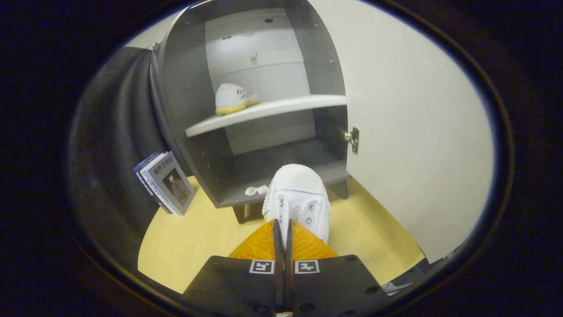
Give me the depth of the open shoe cabinet at 183,105. Measure in cm.
23.4 centimetres.
Of the two, the surface at 266,104 and the surface at 296,248, which is closest to the camera?
The surface at 296,248.
Where along the depth axis is the surface at 377,224, counting from the camera, in cm?
30.3 centimetres.
Judging from the image, how far is the surface at 296,248 from the open shoe cabinet at 183,105, in cm?
32.9 centimetres.
From this vantage point, how far off is the surface at 365,166, in cm?
26.8 centimetres.
distance from camera to the surface at 229,82, in cm?
42.6 centimetres.
